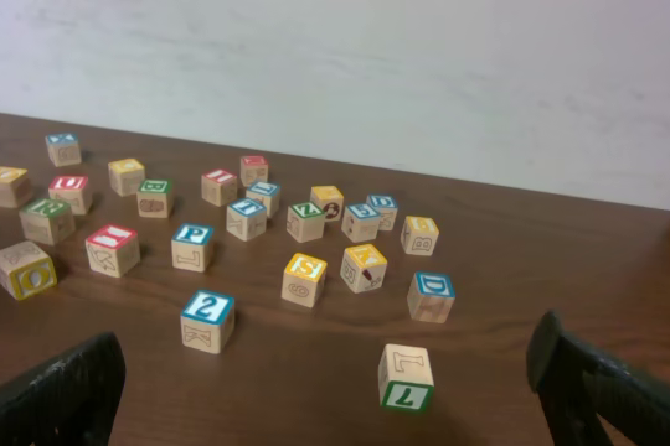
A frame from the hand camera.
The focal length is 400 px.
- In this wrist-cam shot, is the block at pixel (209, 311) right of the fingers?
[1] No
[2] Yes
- [1] No
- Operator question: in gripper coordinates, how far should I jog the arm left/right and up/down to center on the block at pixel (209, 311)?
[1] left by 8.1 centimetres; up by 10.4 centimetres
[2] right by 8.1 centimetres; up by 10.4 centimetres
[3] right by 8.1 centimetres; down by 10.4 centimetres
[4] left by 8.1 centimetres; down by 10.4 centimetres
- [4] left by 8.1 centimetres; down by 10.4 centimetres
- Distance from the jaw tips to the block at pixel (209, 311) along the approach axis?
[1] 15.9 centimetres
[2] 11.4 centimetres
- [1] 15.9 centimetres
